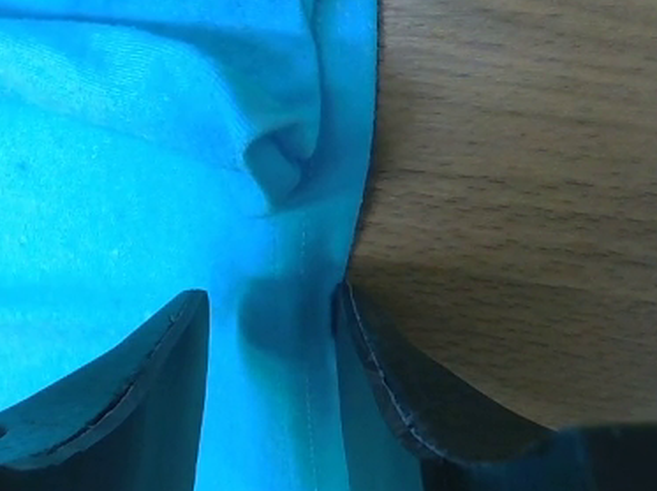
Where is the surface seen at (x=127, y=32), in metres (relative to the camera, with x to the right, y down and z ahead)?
(-0.040, -0.043, 0.136)

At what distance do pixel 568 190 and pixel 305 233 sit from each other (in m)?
0.052

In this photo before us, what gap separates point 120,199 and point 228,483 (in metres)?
0.079

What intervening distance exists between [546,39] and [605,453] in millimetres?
99

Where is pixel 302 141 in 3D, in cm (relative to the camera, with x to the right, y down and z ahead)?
(-0.5, -2.1, 13.7)

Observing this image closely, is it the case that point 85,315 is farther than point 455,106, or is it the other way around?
point 85,315

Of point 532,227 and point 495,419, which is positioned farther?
point 532,227

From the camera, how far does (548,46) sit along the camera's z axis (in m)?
0.119

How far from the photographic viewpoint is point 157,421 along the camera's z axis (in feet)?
0.305

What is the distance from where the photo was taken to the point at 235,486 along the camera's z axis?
0.181 m

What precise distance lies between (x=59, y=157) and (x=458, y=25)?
0.094 meters

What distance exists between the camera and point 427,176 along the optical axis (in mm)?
134

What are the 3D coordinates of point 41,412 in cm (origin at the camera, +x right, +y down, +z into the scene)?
(-3.4, 2.0, 8.2)

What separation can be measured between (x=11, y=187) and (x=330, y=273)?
8.1 cm

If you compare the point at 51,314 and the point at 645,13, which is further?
the point at 51,314

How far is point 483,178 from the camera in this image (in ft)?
0.431

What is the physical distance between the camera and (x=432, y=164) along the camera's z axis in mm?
133

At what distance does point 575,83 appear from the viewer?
0.120m

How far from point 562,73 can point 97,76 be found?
0.088m

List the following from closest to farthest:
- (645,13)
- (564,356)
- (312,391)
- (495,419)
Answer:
1. (495,419)
2. (645,13)
3. (564,356)
4. (312,391)

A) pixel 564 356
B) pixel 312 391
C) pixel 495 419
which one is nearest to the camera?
pixel 495 419

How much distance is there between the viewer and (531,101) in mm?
123

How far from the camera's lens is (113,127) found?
0.480ft
